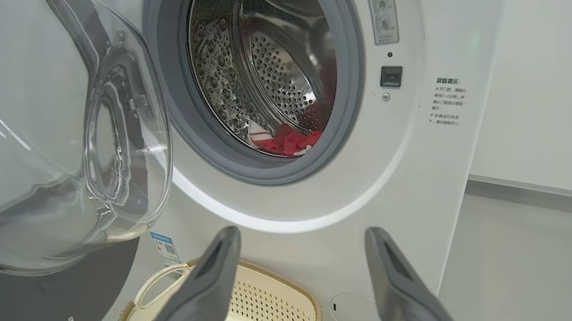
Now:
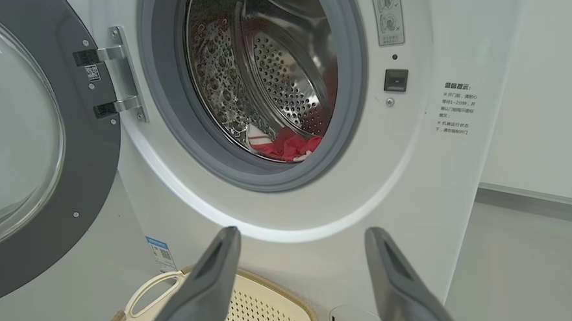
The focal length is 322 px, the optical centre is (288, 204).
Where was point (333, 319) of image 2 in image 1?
[334, 306]
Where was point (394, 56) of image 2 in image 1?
[389, 53]
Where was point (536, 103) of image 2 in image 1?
[525, 97]
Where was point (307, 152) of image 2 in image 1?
[307, 146]
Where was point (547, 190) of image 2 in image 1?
[537, 181]
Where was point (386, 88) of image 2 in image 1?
[382, 84]
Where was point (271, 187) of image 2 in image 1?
[273, 180]
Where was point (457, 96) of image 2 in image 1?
[448, 90]
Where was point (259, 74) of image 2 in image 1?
[257, 73]
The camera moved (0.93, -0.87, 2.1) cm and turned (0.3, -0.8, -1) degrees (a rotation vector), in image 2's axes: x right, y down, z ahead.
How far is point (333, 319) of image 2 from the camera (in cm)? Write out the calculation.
Same point in image 1: (334, 306)
Lens distortion: small
Corrected for the turn = (334, 306) rotated by (-0.3, 0.8, 1) degrees = (337, 309)
Parallax in y = 309 - 319 = -10 px
Pixels from centre = 309 - 204 = 105 px
Depth = (focal length × move down - pixels from centre × move ahead) / parallax = (322 × (-0.87) - 105 × 2.1) / (-10) = (-280.14 - 220.5) / (-10) = -500.64 / (-10) = 50.1 cm
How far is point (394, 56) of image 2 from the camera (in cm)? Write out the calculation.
Same point in image 1: (389, 53)
Lens distortion: small
Corrected for the turn = (389, 53) rotated by (-0.3, 0.8, 1) degrees = (396, 56)
Parallax in x = 396 - 394 = 2 px, too small to triangulate
Depth by eye ≈ 28.9 cm
